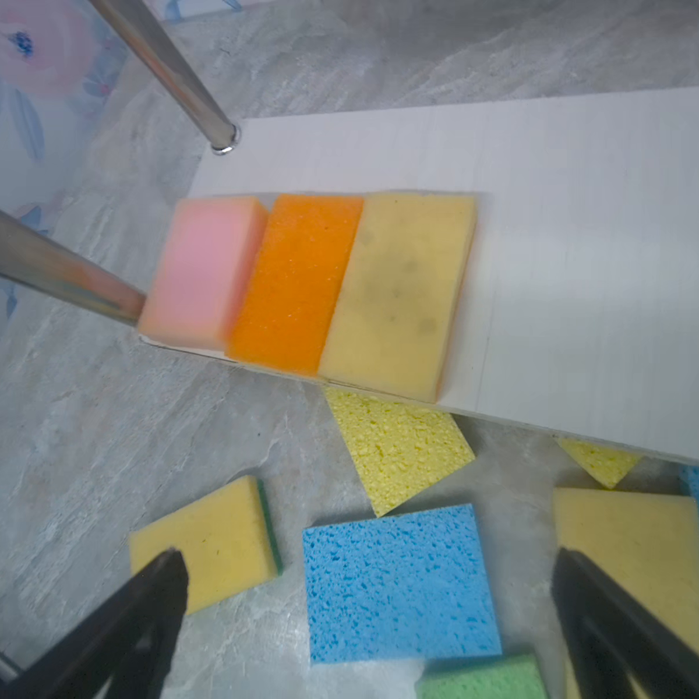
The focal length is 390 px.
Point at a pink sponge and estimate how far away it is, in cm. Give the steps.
Pixel: (207, 263)
Edges: (179, 346), (227, 198)
Size in the image = sqrt((227 - 179)^2 + (346 - 198)^2) = 156 px
Physical size ≈ 10.3 cm
Depth = focal length * physical size / size in the image = 390 * 10.3 / 156 = 25.8 cm
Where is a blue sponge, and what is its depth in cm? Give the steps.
Pixel: (396, 578)
Edges: (306, 592), (487, 579)
Size in the image = sqrt((487 - 306)^2 + (592 - 579)^2) = 181 px
Physical size ≈ 12.0 cm
Depth = focal length * physical size / size in the image = 390 * 12.0 / 181 = 25.9 cm
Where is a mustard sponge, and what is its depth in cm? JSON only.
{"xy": [405, 442], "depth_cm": 27.4}
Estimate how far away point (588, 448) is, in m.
0.241
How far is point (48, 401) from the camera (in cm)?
41.8
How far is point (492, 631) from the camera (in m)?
0.229
